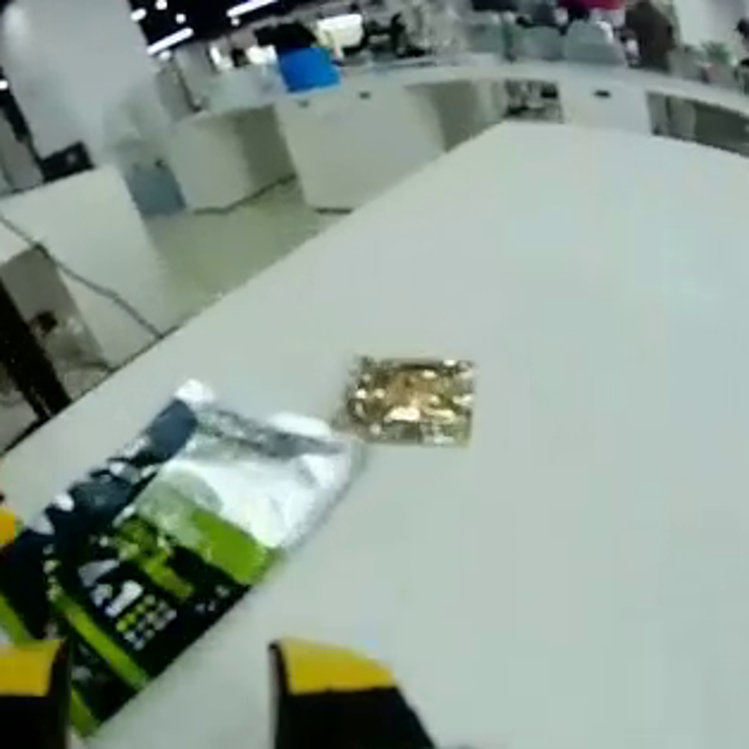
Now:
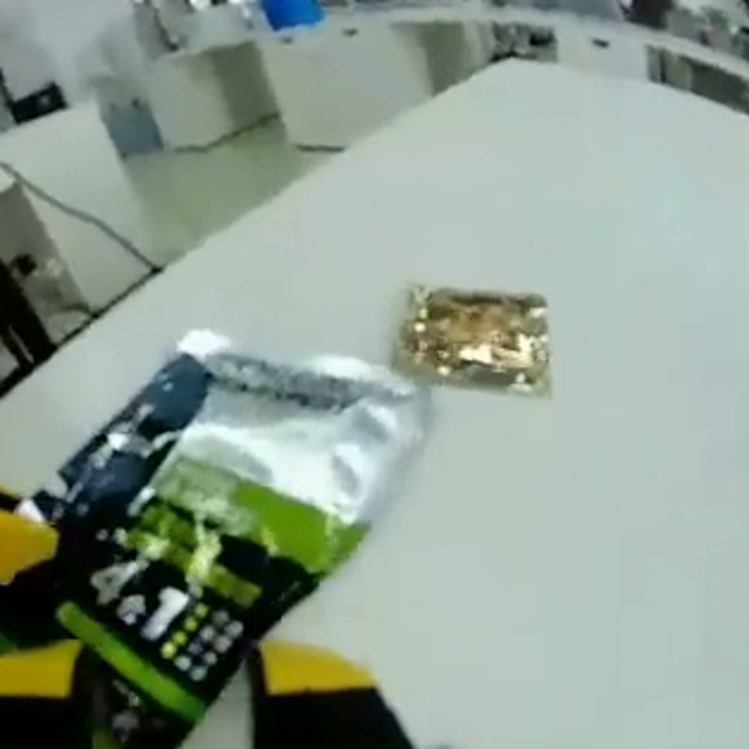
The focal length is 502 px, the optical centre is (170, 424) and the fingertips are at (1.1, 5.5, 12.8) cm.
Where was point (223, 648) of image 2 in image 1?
[160, 628]
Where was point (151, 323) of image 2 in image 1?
[150, 386]
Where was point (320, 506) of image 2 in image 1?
[252, 533]
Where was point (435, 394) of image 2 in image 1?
[363, 449]
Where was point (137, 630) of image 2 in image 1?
[102, 609]
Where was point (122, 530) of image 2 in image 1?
[107, 537]
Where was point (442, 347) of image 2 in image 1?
[376, 409]
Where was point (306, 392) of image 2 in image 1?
[263, 443]
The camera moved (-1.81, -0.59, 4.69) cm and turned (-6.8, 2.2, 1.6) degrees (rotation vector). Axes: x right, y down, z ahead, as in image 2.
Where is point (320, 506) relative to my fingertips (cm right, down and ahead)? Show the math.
In image 1: (252, 533)
Lens distortion: small
Corrected for the turn = (252, 533) rotated by (6.8, -2.2, -1.6) degrees = (233, 469)
Disparity in x = 233 - 320 = -87 px
Pixels from centre = 233 - 170 = 63 px
Depth = (focal length · move right - pixels from centre · move ahead) / disparity = (502 · (-1.81) - 63 · 4.69) / (-87) = (-908.62 - 295.47) / (-87) = -1204.09 / (-87) = 13.8 cm
Right of the camera ≈ 4.3 cm
Down from the camera ≈ 2.4 cm
From the fingertips = (right, down, depth) - fingertips = (4.3, 2.4, 13.8) - (1.1, 5.5, 12.8) = (3.2, -3.1, 1.0) cm
If I closed now, would that point be between the fingertips? no
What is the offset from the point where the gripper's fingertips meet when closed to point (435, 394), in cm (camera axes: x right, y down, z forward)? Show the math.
In image 1: (363, 449)
Lens distortion: too large to triangulate
Depth by eye ≈ 16.0 cm
Right of the camera ≈ 9.4 cm
Down from the camera ≈ -1.0 cm
From the fingertips = (right, down, depth) - fingertips = (9.4, -1.0, 16.0) - (1.1, 5.5, 12.8) = (8.3, -6.5, 3.2) cm
If I closed now, would that point be between the fingertips? no
